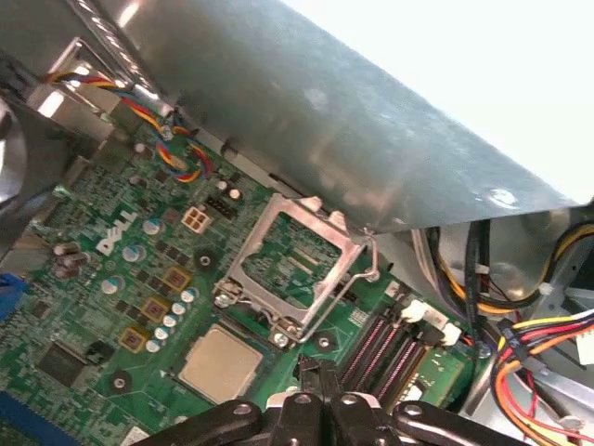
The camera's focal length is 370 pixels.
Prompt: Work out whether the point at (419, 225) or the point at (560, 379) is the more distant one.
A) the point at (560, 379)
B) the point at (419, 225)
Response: A)

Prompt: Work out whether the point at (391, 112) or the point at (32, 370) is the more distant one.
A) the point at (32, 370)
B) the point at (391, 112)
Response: A)

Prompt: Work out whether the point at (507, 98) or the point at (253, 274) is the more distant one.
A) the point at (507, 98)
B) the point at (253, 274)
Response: B)

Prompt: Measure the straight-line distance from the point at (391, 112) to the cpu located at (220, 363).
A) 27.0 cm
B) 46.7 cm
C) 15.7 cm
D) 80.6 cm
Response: C)

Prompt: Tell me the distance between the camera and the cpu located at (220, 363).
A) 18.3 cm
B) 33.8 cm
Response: A)

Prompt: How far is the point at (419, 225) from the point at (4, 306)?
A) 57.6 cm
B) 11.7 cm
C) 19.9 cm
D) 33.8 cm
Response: C)

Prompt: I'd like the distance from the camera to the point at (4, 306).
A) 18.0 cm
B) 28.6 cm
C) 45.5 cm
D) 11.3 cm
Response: A)

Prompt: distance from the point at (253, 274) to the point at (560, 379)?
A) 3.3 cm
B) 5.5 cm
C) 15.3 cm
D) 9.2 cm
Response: C)

